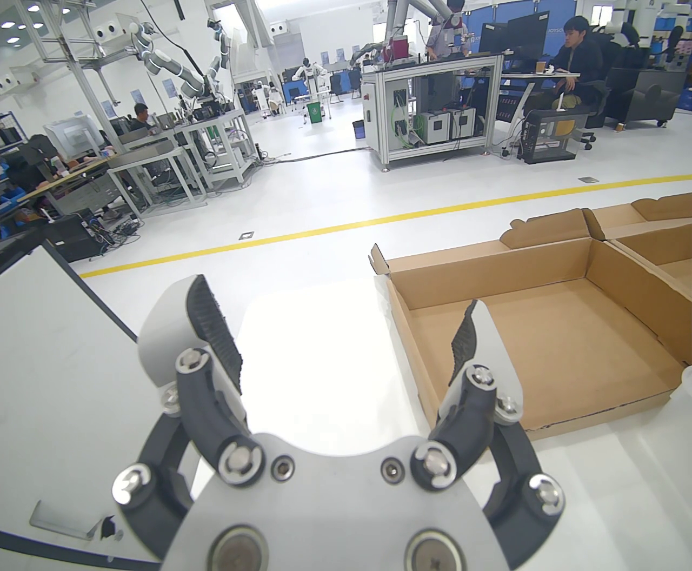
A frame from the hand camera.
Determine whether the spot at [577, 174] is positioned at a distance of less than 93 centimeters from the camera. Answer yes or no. No
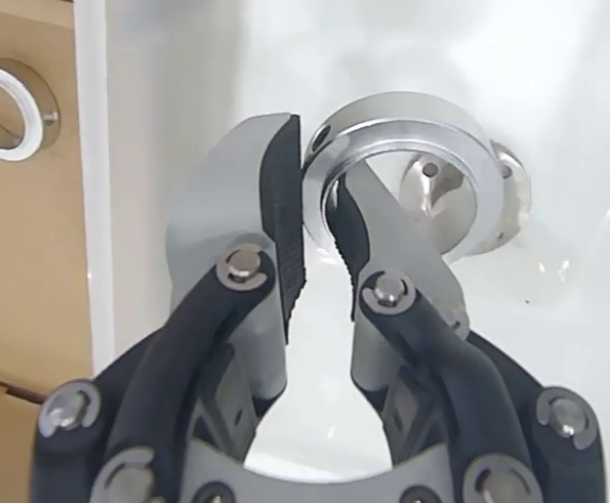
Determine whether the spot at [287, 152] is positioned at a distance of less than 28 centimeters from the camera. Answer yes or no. Yes
